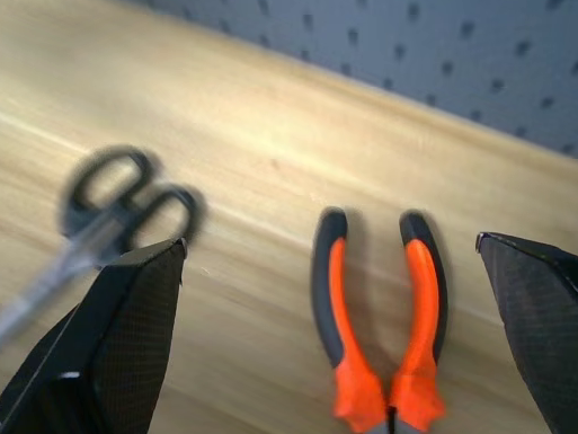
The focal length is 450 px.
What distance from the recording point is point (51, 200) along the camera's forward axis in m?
0.215

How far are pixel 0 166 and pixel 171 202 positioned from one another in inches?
3.59

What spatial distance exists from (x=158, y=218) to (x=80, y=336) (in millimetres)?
153

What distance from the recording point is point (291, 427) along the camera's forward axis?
187 millimetres

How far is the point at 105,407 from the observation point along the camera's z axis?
64 millimetres

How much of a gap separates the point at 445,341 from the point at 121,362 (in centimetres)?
17.0

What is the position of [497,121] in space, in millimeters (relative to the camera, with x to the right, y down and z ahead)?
(113, -52, 239)

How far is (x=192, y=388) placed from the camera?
0.189m

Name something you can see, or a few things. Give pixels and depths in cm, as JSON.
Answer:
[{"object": "long-nose pliers", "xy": [419, 383], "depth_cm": 17.4}]

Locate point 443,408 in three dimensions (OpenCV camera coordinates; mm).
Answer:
(61, 75, 174)

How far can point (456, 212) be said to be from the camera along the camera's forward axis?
0.229 m

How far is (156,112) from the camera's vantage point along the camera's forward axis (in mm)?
236

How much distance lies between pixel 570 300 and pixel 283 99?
0.637ft

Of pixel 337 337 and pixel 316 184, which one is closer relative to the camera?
pixel 337 337

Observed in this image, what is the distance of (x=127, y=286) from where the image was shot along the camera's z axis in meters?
0.074

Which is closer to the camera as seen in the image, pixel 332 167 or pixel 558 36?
pixel 558 36

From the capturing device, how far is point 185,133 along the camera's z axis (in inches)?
9.15

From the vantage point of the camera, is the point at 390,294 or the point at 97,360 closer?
the point at 97,360
